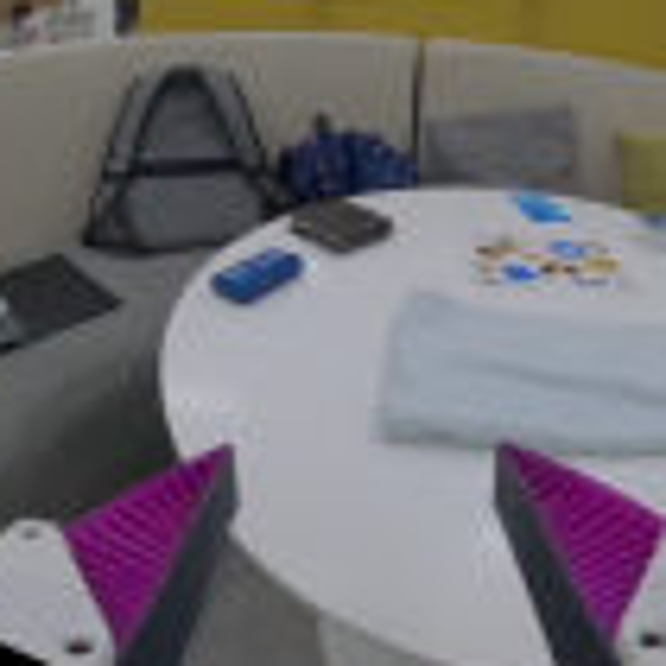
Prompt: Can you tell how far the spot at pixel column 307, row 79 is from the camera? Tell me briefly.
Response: Depth: 137.2 cm.

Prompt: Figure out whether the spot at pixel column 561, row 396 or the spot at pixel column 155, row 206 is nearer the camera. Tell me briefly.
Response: the spot at pixel column 561, row 396

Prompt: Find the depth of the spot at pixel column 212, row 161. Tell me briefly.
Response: Around 125.2 cm.

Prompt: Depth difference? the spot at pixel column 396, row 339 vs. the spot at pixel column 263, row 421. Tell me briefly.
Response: It's 7.5 cm farther away.

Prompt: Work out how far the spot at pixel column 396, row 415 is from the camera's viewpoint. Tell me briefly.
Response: The camera is 40.9 cm from the spot at pixel column 396, row 415.

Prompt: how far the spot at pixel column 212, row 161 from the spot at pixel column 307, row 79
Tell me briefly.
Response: Looks like 36.8 cm.

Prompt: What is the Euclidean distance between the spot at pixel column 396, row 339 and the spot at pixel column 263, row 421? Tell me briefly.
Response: Somewhere around 14.7 cm.

